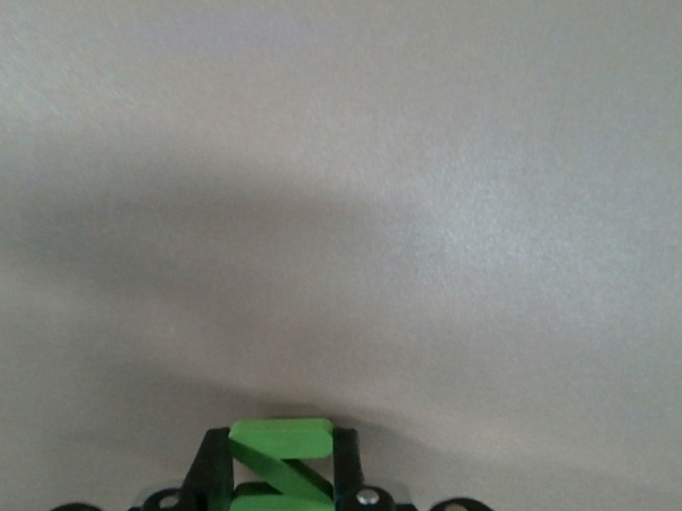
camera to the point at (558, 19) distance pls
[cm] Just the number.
15.9
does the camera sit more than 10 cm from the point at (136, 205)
yes
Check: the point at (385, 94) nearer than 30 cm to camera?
yes
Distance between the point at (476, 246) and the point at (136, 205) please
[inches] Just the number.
4.2
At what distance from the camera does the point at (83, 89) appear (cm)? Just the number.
15.4
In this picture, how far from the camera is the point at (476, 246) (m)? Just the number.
0.163
